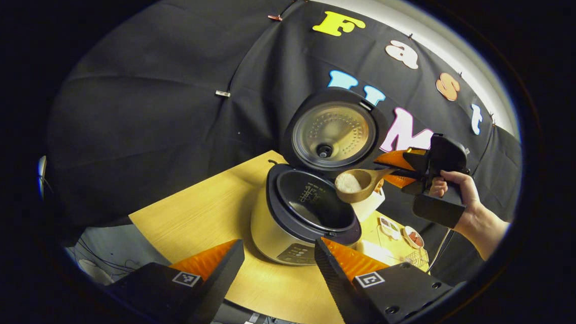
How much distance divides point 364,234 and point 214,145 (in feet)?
3.057

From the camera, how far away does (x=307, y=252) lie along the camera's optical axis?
22.7 cm

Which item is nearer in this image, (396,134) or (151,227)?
(151,227)

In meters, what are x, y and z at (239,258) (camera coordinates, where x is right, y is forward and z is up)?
(-0.043, 0.116, -0.099)

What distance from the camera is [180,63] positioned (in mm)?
427

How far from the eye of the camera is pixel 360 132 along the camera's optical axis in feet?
1.154

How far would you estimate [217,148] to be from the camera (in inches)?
35.01

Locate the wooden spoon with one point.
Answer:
[358,184]

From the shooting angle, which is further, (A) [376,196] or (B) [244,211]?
(A) [376,196]

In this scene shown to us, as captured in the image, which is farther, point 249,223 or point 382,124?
point 249,223

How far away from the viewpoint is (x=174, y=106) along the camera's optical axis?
1.783 feet

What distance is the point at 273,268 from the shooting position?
0.271 m

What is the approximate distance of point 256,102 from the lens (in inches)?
33.09

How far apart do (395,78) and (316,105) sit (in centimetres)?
76.4

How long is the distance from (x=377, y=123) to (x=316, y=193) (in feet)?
0.851

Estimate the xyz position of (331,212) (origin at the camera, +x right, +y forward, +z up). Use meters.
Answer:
(0.116, 0.390, -0.149)

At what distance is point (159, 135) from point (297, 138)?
0.617 m

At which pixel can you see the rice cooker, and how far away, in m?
[306,220], 0.242 m

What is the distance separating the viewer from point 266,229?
0.803 ft
